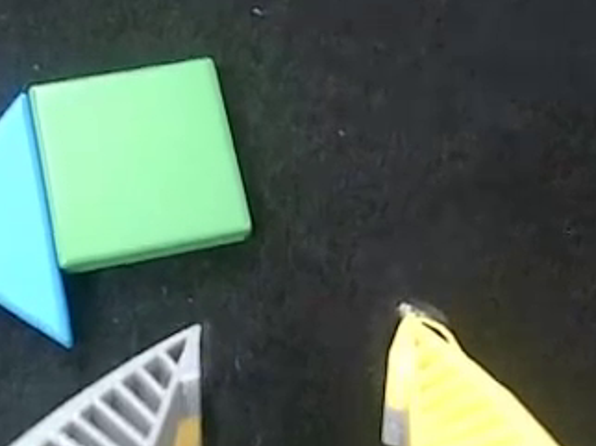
Input: Do you know how wide the green square is?
a: 17 millimeters
b: 34 millimeters
Output: b
Input: depth of the green square
a: 152 millimeters
b: 433 millimeters
c: 257 millimeters
d: 90 millimeters
Output: a
